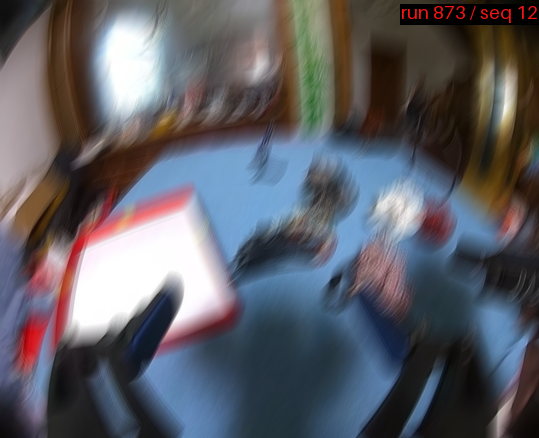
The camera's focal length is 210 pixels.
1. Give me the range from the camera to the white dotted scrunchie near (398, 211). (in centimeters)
The z-distance from the camera to the white dotted scrunchie near (398, 211) is 26.1 centimeters.
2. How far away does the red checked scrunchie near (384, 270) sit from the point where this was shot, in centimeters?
The camera depth at the red checked scrunchie near (384, 270) is 19.2 centimeters.
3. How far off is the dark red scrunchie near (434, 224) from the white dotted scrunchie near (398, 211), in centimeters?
In the real scene, the white dotted scrunchie near (398, 211) and the dark red scrunchie near (434, 224) are separated by 7.3 centimeters, point to point.
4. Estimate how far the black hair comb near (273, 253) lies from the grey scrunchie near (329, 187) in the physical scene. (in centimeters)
The distance from the grey scrunchie near (329, 187) to the black hair comb near (273, 253) is 15.8 centimeters.
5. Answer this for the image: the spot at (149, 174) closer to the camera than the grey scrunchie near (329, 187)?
no
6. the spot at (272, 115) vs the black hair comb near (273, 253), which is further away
Out of the spot at (272, 115) and the black hair comb near (273, 253), the one further from the camera is the spot at (272, 115).
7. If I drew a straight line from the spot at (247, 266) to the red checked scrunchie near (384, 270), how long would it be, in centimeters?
The distance from the spot at (247, 266) to the red checked scrunchie near (384, 270) is 15.3 centimeters.
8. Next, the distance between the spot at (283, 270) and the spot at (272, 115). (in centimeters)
The estimated distance from the spot at (272, 115) to the spot at (283, 270) is 76.7 centimeters.
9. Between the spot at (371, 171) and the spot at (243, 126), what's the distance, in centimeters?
The spot at (371, 171) and the spot at (243, 126) are 58.5 centimeters apart.
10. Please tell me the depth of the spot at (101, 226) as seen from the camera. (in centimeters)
The camera sees the spot at (101, 226) at a depth of 30.6 centimeters.
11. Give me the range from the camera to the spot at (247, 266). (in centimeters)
From the viewpoint of this photo, the spot at (247, 266) is 23.1 centimeters away.
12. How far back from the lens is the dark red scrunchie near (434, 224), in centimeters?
In this image, the depth of the dark red scrunchie near (434, 224) is roughly 24.5 centimeters.
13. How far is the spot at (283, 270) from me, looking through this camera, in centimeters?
The camera is separated from the spot at (283, 270) by 25.1 centimeters.
